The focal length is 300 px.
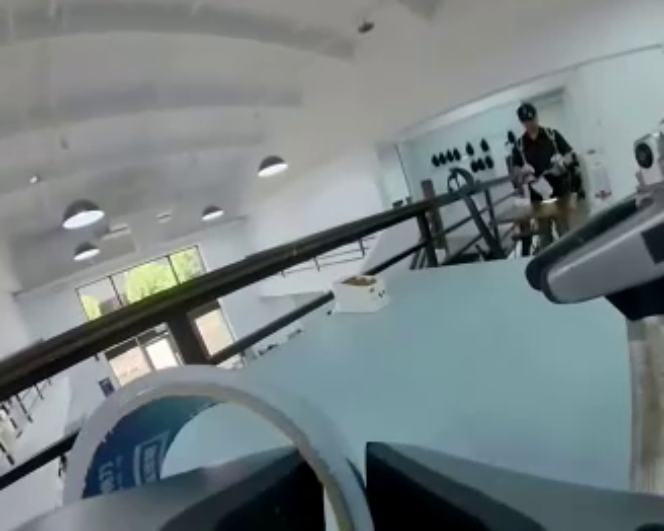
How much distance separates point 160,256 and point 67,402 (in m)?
3.57

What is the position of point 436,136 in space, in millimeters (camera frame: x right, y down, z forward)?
(2065, -2623, 5808)

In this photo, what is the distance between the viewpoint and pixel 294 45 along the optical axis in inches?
154.11

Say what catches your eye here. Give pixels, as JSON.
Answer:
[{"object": "roll", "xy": [134, 434]}]

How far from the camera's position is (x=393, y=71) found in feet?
14.94

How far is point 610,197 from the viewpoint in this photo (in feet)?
12.51

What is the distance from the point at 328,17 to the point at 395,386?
16.173 feet

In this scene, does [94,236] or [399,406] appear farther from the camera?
[94,236]

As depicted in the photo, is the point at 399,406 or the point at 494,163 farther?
the point at 494,163

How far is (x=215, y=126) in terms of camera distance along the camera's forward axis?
212.22 inches

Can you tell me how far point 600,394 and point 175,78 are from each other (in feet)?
17.11

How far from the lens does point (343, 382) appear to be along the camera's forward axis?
55.1 cm

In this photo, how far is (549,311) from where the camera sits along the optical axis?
53.1 cm

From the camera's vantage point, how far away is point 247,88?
191.54 inches

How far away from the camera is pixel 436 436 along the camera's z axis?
334mm

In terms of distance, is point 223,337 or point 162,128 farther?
point 223,337

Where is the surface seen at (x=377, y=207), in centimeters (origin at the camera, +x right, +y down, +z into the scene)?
(84.8, -109.5, 570.3)

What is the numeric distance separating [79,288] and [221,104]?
446.4cm
